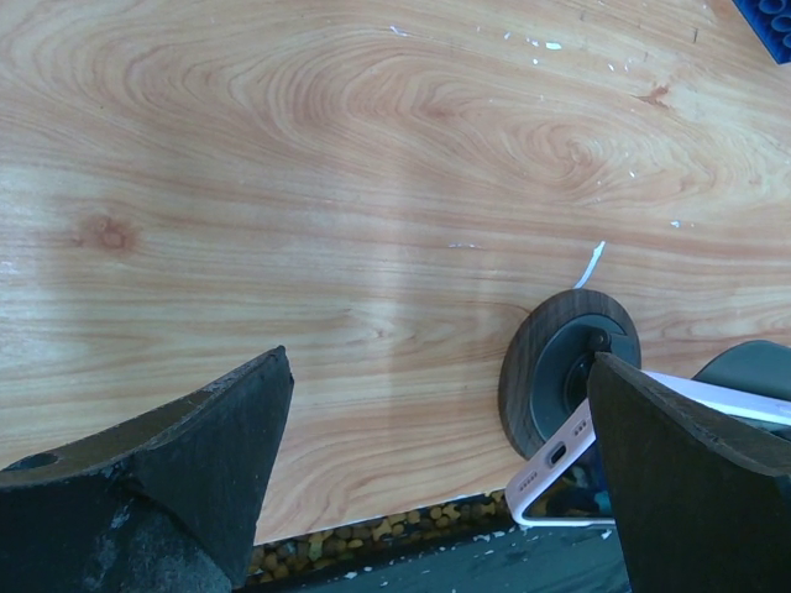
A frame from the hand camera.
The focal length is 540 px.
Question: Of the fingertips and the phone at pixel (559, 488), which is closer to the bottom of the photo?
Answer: The phone at pixel (559, 488) is closer to the bottom edge than the fingertips.

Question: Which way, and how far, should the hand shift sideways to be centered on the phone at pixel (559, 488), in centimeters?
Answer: 4.1 centimeters right, more or less.

